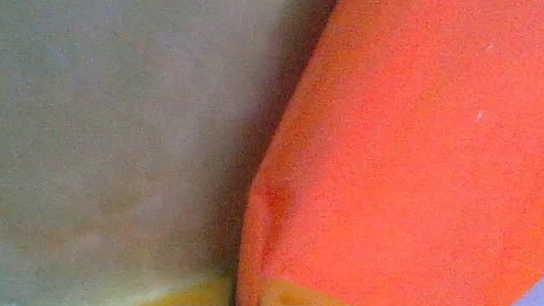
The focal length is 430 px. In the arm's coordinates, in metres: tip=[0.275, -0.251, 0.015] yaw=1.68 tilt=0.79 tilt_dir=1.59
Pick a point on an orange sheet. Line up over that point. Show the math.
Orange sheet: at (485, 70)
Going straight down, the gripper lands at: (239, 266)
Gap right in the picture ≈ 0.071 m
Gap up in the picture ≈ 0.031 m
Picture right, in the arm's axes = (cos(yaw), sin(yaw)) = (cos(1.68), sin(1.68)) = (-0.109, 0.994)
Picture up, in the arm's axes = (-sin(yaw), cos(yaw)) = (-0.994, -0.109)
Move = gap right × picture right + gap up × picture up = 0.071 × (-0.109, 0.994) + 0.031 × (-0.994, -0.109) = (-0.039, 0.067) m
New position = tip + move = (0.275, -0.251) + (-0.039, 0.067) = (0.236, -0.184) m
Length of the move = √((-0.039)² + 0.067²) = 0.078 m
Lined up to begin with (within 0.02 m)? 0.078 ≥ 0.02, so no
